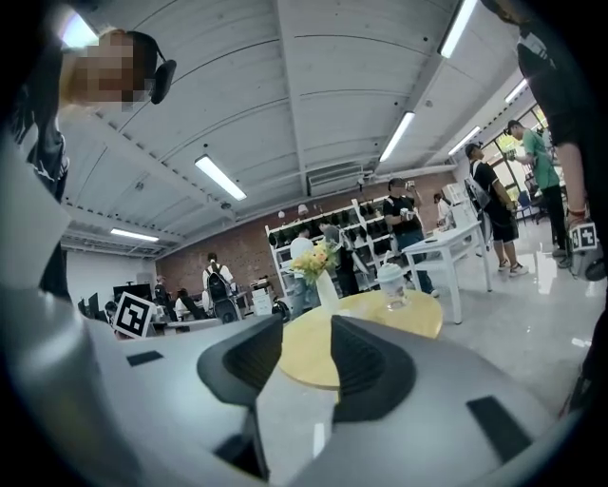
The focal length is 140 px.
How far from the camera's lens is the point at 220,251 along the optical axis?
11.665 feet

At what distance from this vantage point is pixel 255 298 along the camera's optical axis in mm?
2895

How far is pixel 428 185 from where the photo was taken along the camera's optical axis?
3522 mm

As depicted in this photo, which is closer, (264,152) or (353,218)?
(264,152)

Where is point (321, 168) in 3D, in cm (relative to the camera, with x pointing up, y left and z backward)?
(166.2, -33.0, -290.2)

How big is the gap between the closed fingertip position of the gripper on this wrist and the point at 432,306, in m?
0.50

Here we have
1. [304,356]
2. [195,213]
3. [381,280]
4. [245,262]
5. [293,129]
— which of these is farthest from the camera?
[245,262]

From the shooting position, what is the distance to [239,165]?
7.146ft

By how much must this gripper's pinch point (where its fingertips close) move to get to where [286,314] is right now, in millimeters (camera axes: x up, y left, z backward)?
(-1332, 392, -2555)

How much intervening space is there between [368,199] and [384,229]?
3.700 ft

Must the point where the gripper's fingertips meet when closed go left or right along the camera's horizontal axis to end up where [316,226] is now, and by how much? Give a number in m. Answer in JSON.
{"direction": "right", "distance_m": 0.219}

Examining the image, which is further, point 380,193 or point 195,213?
point 380,193

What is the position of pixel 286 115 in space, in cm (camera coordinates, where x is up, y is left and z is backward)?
(176.1, 27.4, -154.5)

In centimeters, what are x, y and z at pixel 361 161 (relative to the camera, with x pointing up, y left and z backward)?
(198.8, -130.8, -299.6)

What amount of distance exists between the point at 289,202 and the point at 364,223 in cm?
192.9

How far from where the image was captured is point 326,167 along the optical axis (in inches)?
114.53

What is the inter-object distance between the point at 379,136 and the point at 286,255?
3158 mm

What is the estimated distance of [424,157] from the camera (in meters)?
3.26

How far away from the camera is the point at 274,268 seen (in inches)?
135.83

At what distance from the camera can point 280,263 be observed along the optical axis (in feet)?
9.54

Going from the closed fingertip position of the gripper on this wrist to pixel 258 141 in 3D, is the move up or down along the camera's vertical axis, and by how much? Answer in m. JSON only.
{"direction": "up", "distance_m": 1.625}

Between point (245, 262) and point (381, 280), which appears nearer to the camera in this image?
point (381, 280)

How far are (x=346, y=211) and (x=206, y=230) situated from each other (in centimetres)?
376.0

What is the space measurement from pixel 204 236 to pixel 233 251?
3.375 feet

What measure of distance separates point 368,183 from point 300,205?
2.07 metres

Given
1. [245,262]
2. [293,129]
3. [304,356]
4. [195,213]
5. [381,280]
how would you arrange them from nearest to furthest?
[304,356] → [381,280] → [293,129] → [195,213] → [245,262]

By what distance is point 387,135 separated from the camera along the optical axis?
2292 mm
